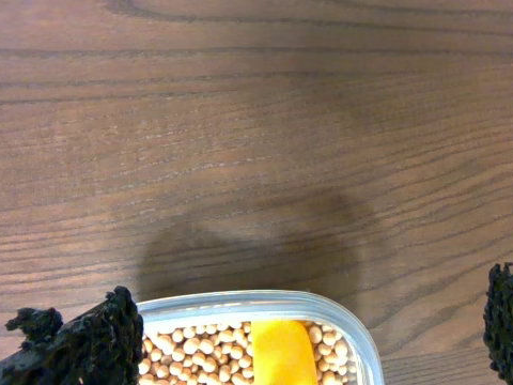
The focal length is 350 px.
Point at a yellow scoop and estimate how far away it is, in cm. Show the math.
Position in the image: (282, 348)
Endpoints: (253, 352), (312, 352)
Apparent size = 312 - 253 = 59 px
Actual size ≈ 2.9 cm
Distance from the camera = focal length × actual size / apparent size = 350 × 2.9 / 59 = 17.2 cm
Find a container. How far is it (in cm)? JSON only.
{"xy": [169, 313], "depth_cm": 15.9}
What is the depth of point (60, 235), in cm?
22.2
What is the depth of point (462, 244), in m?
0.235
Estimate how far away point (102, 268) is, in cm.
22.3
